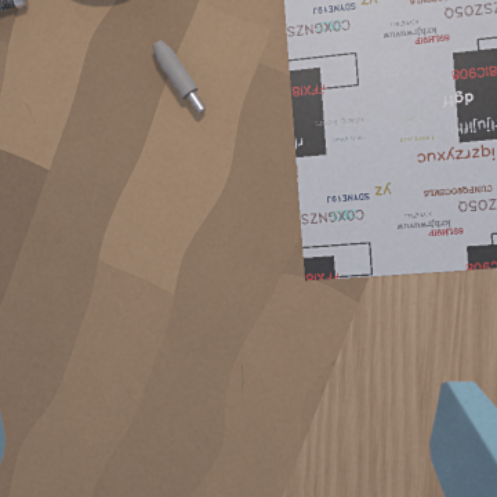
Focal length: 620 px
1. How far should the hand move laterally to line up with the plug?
That's 1.9 cm to the left.
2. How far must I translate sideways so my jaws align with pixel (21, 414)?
From here, 10.2 cm to the left.
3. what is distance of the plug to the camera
Looks like 30.6 cm.
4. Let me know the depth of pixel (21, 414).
Looks like 33.0 cm.
